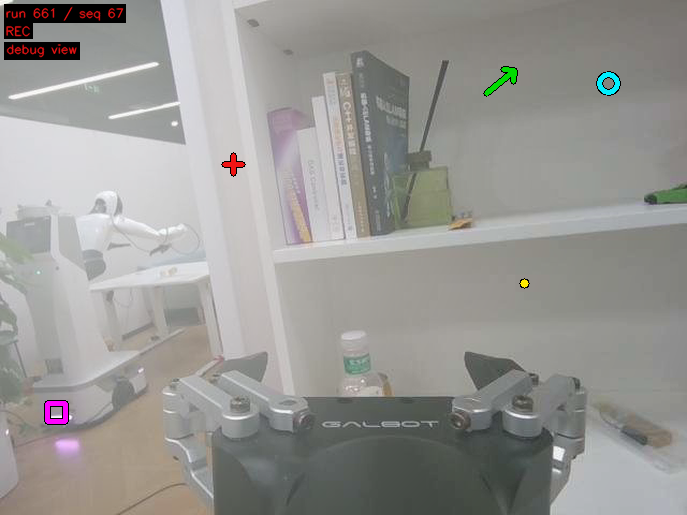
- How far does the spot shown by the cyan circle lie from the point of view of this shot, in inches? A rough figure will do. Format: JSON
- {"result_in": 27}
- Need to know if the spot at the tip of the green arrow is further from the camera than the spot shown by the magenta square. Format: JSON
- {"result": false}
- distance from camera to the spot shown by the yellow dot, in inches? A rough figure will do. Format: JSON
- {"result_in": 30}
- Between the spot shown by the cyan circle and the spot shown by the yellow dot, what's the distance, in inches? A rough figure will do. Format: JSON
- {"result_in": 14}
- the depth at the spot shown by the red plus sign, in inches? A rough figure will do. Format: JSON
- {"result_in": 34}
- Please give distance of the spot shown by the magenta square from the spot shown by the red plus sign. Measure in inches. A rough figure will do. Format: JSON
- {"result_in": 97}
